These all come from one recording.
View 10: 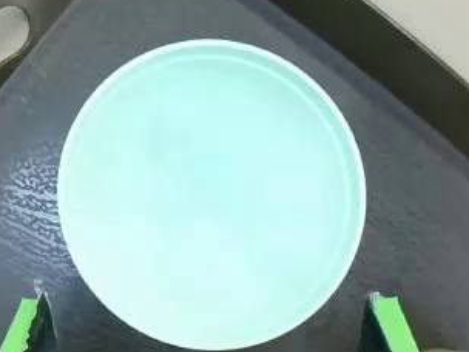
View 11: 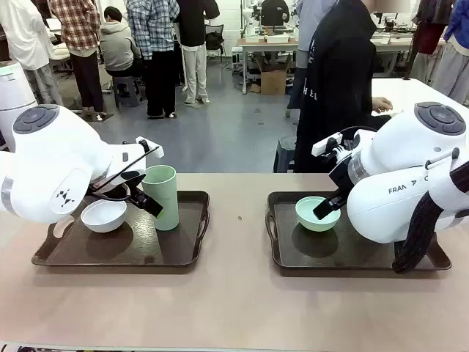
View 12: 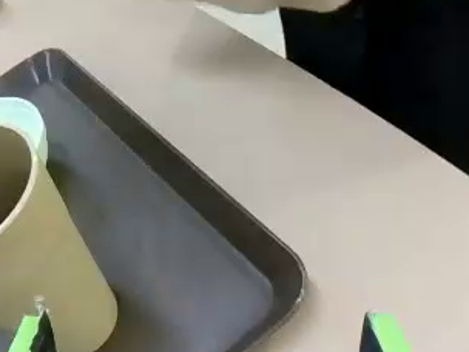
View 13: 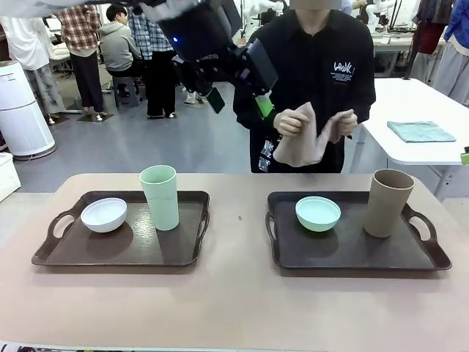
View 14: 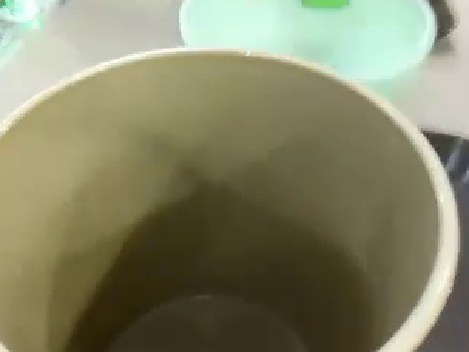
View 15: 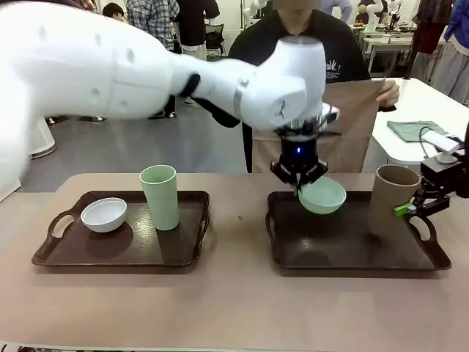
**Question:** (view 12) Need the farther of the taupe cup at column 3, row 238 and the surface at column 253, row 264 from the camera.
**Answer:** surface at column 253, row 264

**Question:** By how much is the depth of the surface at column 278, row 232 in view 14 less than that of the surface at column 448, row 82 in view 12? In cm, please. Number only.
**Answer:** 41.3

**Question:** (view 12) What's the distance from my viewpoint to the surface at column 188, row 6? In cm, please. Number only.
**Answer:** 59.8

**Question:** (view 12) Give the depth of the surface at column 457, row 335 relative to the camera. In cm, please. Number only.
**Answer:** 33.3

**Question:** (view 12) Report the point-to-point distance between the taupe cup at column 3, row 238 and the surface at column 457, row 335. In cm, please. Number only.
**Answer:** 27.6

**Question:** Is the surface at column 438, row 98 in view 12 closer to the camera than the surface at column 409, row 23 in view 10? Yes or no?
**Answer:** no

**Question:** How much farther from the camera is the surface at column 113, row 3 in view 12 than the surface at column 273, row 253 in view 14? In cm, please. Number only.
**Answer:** 48.6

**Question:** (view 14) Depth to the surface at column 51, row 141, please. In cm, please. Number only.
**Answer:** 10.9

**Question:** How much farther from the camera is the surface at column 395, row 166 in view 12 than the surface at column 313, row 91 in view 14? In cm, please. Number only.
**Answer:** 30.8

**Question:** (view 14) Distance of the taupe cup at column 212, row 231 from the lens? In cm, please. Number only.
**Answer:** 14.4

